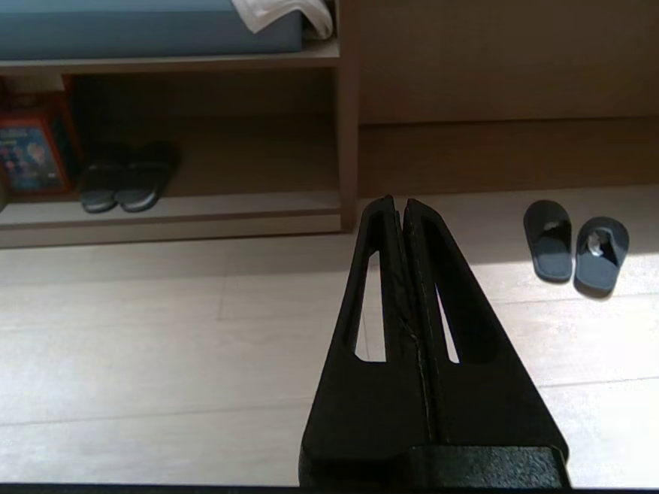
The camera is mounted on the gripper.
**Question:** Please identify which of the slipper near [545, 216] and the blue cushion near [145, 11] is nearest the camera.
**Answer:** blue cushion

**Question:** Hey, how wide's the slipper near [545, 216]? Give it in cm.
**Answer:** 9.8

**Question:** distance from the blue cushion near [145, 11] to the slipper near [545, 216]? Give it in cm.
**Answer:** 95.0

